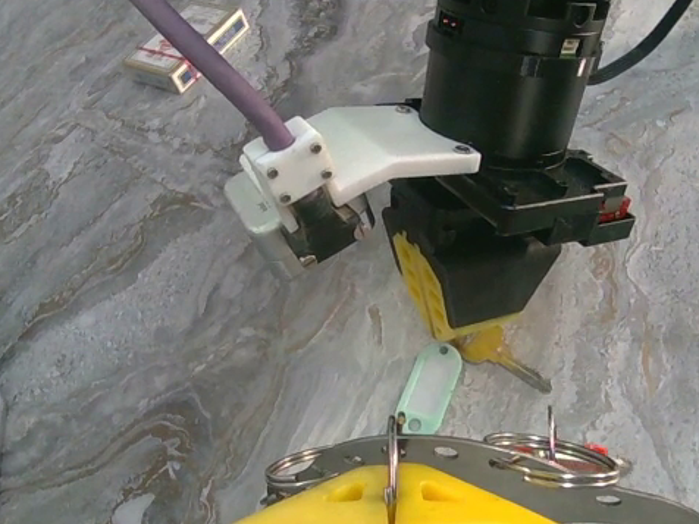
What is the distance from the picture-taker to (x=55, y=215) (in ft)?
1.350

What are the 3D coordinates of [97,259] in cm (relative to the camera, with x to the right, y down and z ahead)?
(-16.1, -0.2, 37.6)

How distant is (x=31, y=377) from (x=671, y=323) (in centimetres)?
34.2

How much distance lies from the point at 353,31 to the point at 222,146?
14.2 cm

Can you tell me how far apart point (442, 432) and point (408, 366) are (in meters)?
0.037

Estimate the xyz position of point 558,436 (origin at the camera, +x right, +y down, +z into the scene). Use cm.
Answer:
(9.2, 7.7, 24.5)

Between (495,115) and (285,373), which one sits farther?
(285,373)

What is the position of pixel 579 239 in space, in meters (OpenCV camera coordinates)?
(0.079, -0.008, 0.195)

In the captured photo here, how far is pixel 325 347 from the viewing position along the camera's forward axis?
29.9cm

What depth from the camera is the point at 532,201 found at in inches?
7.00

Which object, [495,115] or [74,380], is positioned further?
[74,380]

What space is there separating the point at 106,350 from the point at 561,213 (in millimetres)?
263

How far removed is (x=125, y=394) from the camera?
0.312 meters

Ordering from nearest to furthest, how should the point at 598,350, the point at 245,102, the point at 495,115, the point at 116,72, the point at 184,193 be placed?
the point at 245,102 < the point at 495,115 < the point at 598,350 < the point at 184,193 < the point at 116,72

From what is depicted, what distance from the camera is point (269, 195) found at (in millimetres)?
173

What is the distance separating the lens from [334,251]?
0.188 m

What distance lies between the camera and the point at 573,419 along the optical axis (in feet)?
0.812

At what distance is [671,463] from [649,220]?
127 millimetres

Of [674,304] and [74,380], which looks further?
[74,380]

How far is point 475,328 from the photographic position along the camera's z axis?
0.784 feet

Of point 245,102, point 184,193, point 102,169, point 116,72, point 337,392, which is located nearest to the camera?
point 245,102

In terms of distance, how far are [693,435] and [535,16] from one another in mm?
182

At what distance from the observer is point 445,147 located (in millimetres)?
191
